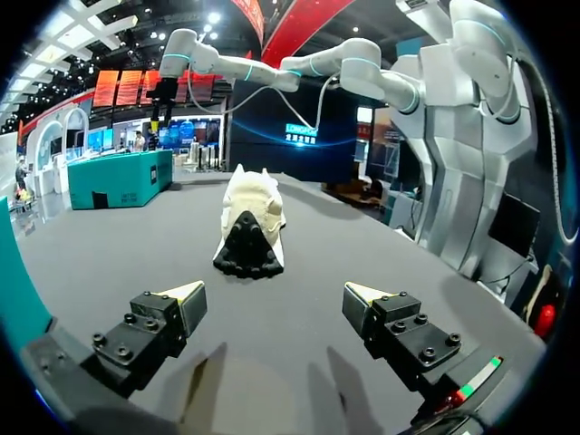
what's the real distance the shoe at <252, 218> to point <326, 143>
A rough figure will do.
107 inches

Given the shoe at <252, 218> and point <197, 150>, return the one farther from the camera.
Point <197, 150>

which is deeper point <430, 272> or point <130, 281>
Point <430, 272>

